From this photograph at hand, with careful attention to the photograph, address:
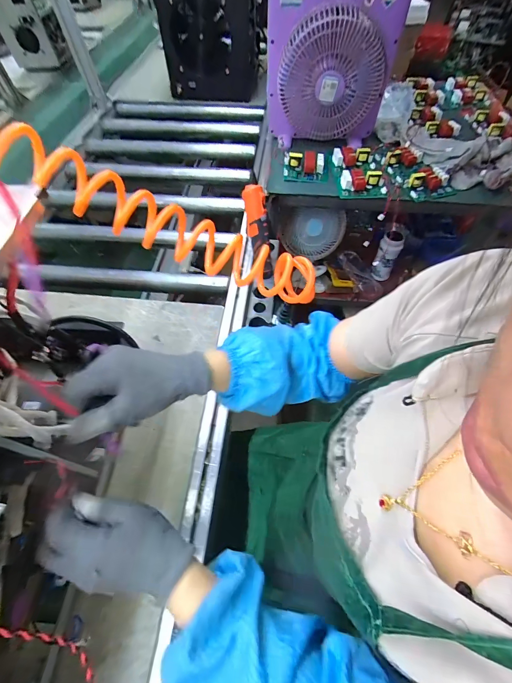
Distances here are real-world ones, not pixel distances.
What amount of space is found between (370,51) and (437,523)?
3.274 ft

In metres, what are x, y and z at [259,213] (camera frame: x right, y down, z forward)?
(0.008, -0.272, 0.642)

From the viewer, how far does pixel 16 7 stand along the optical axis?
3.556ft

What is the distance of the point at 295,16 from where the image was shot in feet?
2.316

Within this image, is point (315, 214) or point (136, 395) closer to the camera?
point (136, 395)

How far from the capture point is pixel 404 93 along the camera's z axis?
95.4cm

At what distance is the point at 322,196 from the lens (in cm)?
79.0

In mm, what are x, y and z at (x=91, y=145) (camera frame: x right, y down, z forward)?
(-541, -642, 991)

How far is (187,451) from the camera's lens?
492mm

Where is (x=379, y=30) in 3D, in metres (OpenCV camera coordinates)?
(0.294, -0.741, 0.720)

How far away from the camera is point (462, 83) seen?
107.1cm

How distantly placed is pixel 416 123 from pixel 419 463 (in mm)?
1053

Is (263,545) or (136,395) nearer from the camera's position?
(136,395)

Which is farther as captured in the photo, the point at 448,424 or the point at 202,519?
the point at 202,519

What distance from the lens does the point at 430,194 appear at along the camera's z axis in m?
0.761

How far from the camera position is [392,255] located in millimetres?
1053

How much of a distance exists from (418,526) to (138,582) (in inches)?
9.45

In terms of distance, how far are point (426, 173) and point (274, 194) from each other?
0.391 meters

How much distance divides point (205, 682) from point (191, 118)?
1.429 metres

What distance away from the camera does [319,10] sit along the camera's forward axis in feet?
2.100

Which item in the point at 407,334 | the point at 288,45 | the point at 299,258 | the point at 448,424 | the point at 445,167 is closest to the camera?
the point at 448,424

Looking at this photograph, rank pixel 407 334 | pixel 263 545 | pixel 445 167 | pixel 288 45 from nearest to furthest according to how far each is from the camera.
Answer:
1. pixel 407 334
2. pixel 263 545
3. pixel 288 45
4. pixel 445 167

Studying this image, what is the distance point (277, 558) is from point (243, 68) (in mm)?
1349
